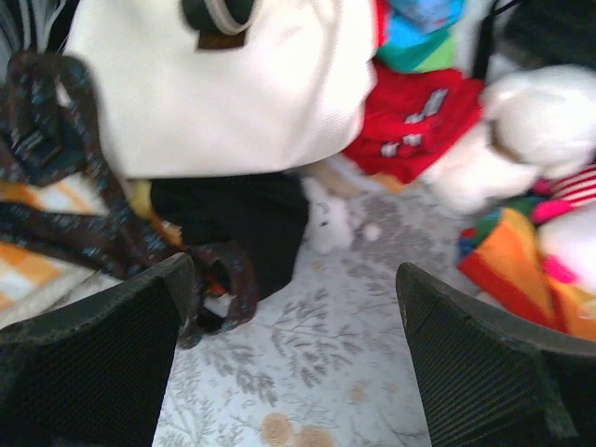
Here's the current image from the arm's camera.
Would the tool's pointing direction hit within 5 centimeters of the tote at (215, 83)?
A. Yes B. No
B.
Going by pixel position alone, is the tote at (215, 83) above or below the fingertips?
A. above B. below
A.
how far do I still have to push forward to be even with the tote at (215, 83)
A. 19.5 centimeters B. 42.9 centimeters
A.
